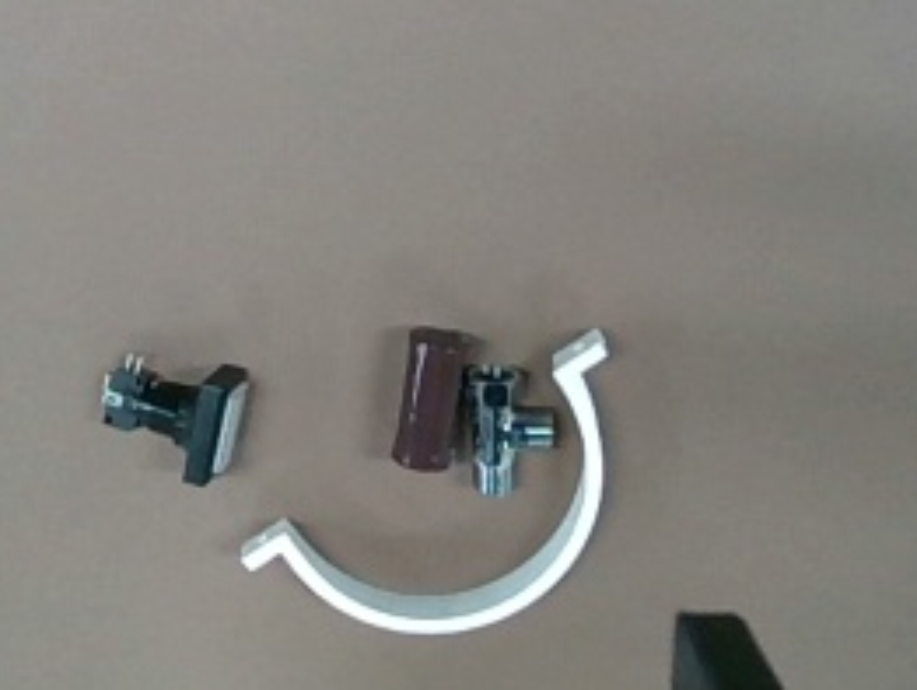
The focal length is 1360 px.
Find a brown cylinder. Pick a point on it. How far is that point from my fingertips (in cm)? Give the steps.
Where the fingertips would meet: pixel (272, 689), depth: about 16.4 cm
Brown cylinder: pixel (428, 425), depth: about 61.4 cm
Ahead = object depth - fingertip depth = 61.4 - 16.4 = 45.0 cm
Right of the fingertips: about 4.2 cm
Down from the fingertips: about 5.0 cm
Straight-line distance = sqrt(ahead^2 + right^2 + down^2) = sqrt(45.0^2 + 4.2^2 + 5.0^2) = 45.5 cm
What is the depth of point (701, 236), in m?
0.619
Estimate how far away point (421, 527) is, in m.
0.651
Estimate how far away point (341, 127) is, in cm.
62.0
